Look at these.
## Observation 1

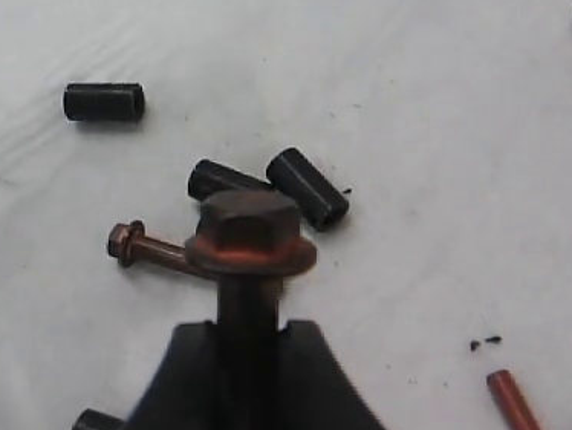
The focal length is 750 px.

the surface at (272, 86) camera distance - 330 millimeters
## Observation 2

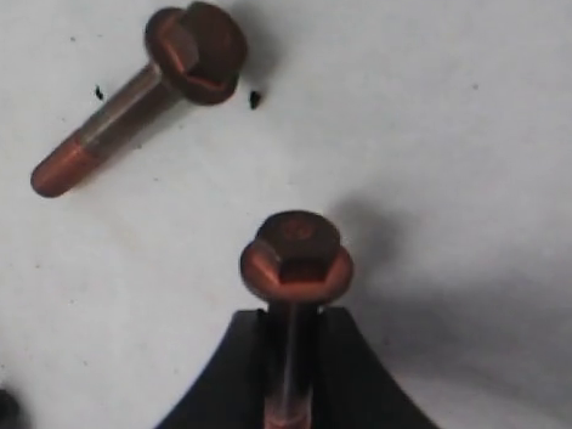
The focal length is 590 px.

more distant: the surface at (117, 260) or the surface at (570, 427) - The surface at (117, 260)
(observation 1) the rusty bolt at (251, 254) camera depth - 102 millimeters
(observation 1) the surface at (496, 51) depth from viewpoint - 321 millimeters
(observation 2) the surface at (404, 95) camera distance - 107 millimeters
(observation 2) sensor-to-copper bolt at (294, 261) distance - 95 millimeters
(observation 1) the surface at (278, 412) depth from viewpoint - 92 millimeters
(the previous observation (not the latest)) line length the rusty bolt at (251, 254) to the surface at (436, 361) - 195 millimeters
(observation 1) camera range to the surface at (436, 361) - 282 millimeters
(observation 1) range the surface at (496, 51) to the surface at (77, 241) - 196 millimeters
